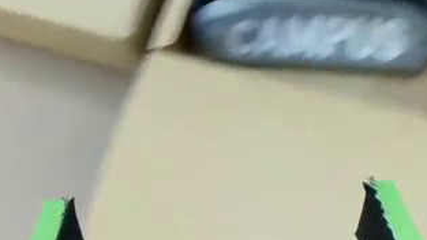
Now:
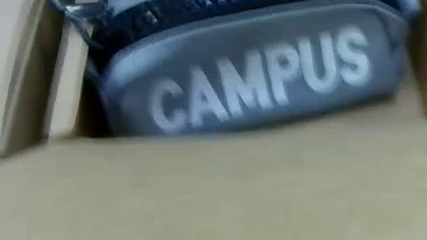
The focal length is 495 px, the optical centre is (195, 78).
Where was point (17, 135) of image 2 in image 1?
[136, 27]
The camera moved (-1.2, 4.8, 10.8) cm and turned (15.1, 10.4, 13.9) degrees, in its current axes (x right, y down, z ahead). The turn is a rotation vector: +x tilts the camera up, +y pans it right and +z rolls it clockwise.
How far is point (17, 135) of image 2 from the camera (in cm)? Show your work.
Same point in image 1: (136, 27)
Lens distortion: too large to triangulate
Depth by eye ≈ 26.5 cm
